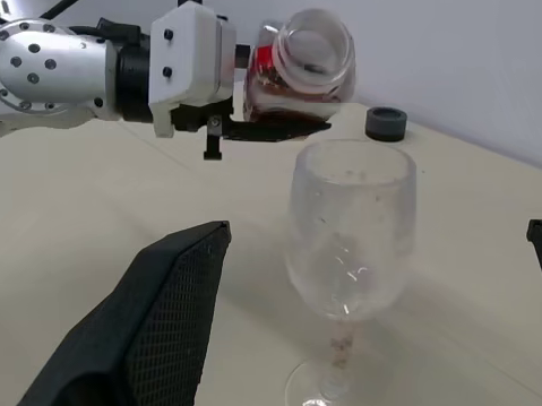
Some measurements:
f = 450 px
Find the true width of the drink at (x=275, y=92). Measure in mm.
59 millimetres.
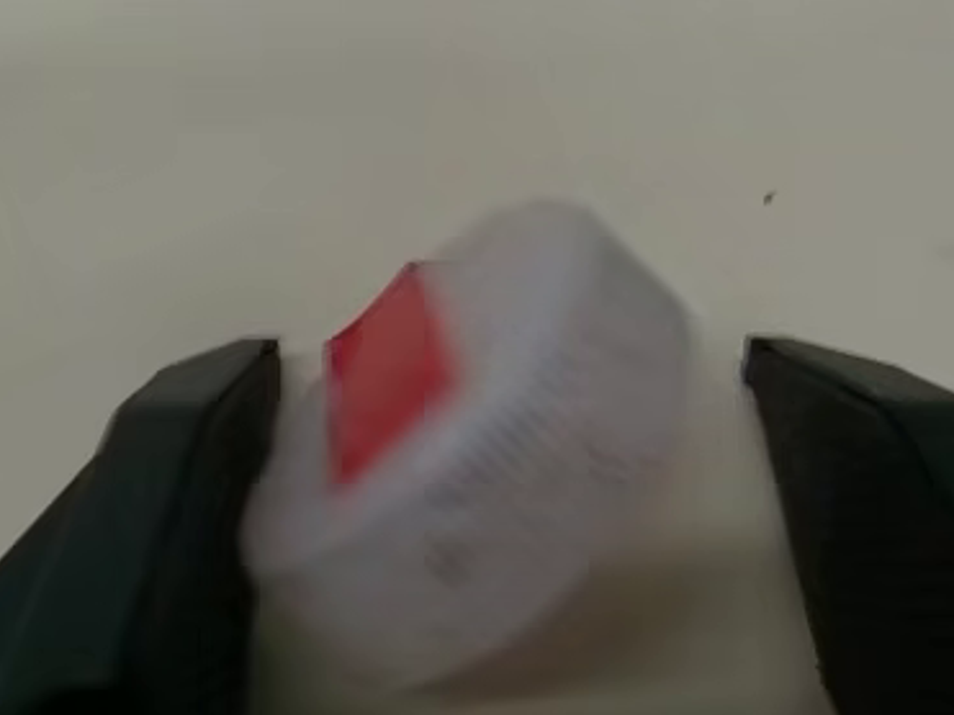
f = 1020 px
Find the true width of the bottle cap at (x=466, y=430). Measure in mm.
27 millimetres.
